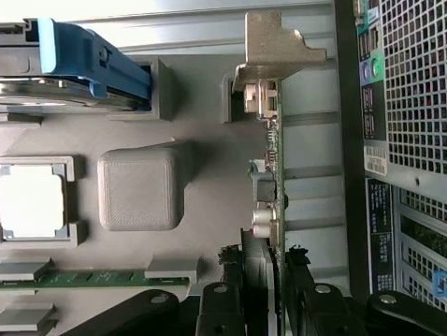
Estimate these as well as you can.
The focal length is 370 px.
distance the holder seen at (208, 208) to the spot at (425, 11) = 185 mm
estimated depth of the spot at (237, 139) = 269 mm
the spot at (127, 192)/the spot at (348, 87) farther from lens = the spot at (348, 87)
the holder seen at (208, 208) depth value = 275 mm
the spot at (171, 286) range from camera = 252 mm
